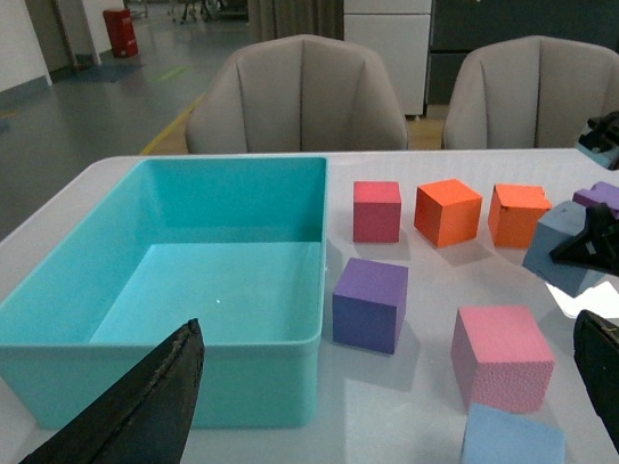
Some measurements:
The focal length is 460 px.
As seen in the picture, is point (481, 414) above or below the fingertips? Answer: In the picture, point (481, 414) is below the fingertips.
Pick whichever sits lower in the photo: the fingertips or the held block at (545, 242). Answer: In the photo, the fingertips appear lower than the held block at (545, 242).
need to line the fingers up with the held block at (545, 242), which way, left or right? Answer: Looks like right.
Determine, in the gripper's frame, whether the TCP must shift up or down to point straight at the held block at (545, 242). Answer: Shift down.
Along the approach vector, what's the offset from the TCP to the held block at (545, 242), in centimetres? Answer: Roughly 27.6 cm.
